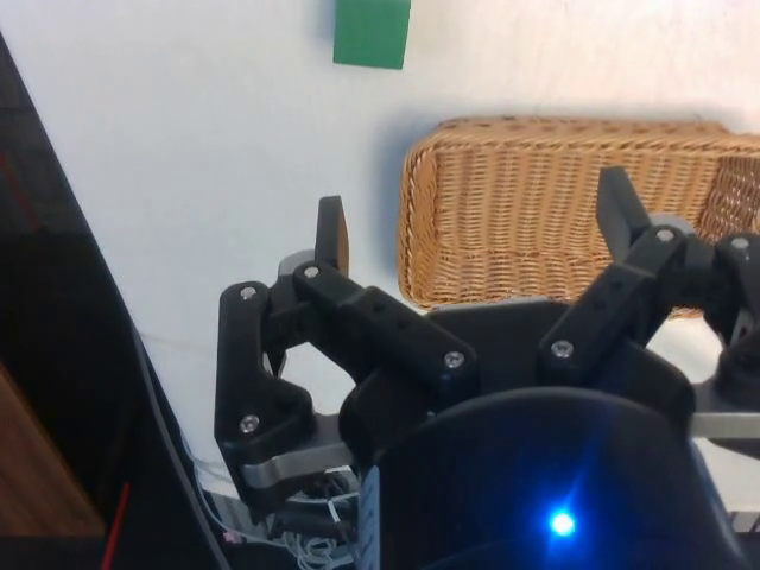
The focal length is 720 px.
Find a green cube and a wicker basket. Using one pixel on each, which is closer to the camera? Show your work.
Green cube: pixel (371, 26), depth ≈ 48.8 cm
Wicker basket: pixel (496, 219), depth ≈ 64.6 cm
Comparison: 48.8 < 64.6
Answer: green cube
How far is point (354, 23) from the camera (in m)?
0.486
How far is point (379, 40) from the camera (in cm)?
49.5
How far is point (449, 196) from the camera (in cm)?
62.8
